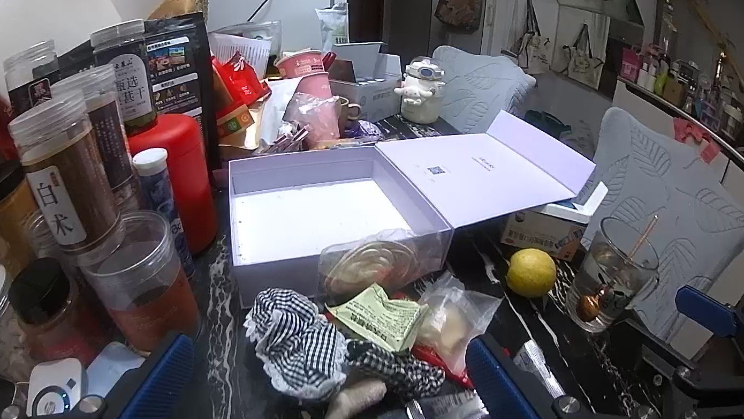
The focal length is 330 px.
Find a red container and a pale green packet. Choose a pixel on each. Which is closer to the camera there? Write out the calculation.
Red container: pixel (174, 133), depth ≈ 29.2 cm
Pale green packet: pixel (385, 321), depth ≈ 25.5 cm
Depths: 25.5 < 29.2
Answer: pale green packet
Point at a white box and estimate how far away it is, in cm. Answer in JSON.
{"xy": [293, 206], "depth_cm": 45.0}
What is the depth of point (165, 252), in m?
0.224
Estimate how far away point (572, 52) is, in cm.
159.9
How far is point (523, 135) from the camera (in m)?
0.450
